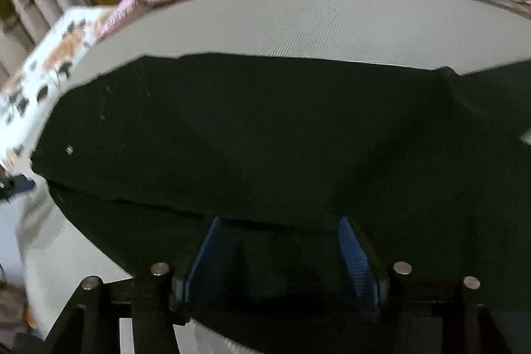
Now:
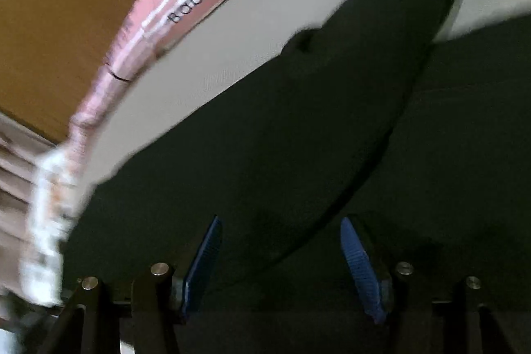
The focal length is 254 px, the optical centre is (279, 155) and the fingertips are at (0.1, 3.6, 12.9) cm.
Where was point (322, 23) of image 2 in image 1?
[460, 73]
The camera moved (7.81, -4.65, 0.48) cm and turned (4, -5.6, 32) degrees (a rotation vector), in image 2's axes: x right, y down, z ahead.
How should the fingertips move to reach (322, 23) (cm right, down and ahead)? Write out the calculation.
Same point in image 1: (460, 73)
Lens distortion: too large to triangulate
Estimated depth: about 17.9 cm
Right of the camera: about 3.4 cm
Down from the camera: about -10.4 cm
Offset = (right, down, depth) - fingertips = (3.4, -10.4, 17.9) - (0.1, 3.6, 12.9) = (3.3, -14.0, 5.0) cm
Between the fingers? no
